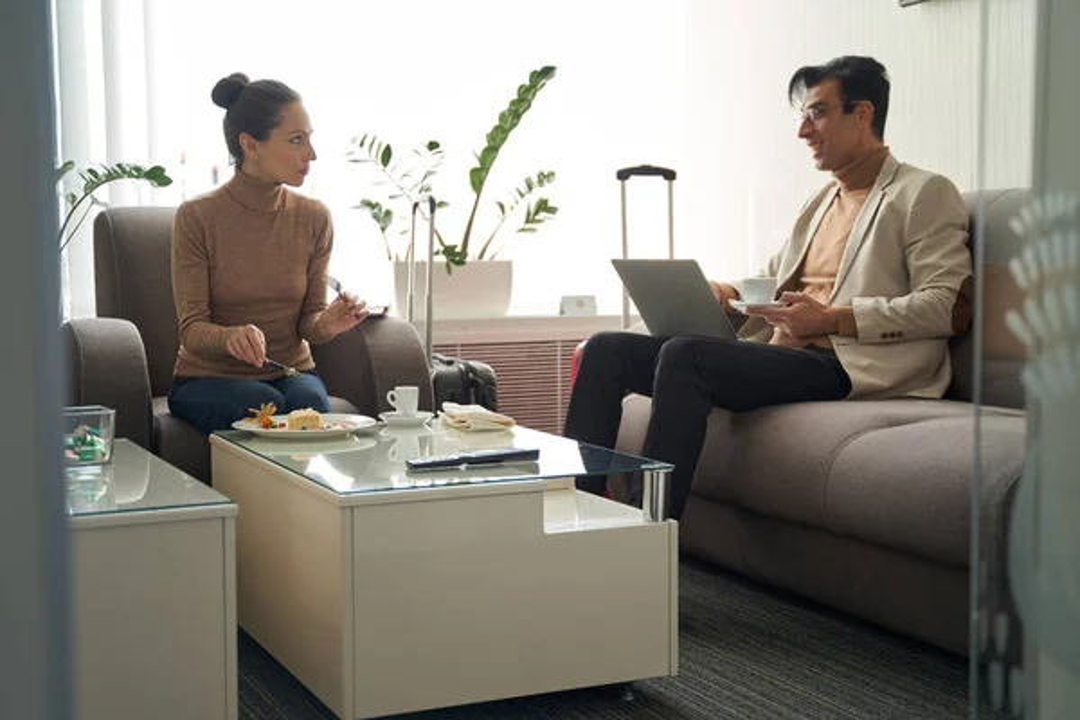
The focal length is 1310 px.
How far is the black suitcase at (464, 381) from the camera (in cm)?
327.1
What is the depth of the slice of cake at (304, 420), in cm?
242.4
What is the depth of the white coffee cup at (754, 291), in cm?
284.6
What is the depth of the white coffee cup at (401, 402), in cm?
265.6
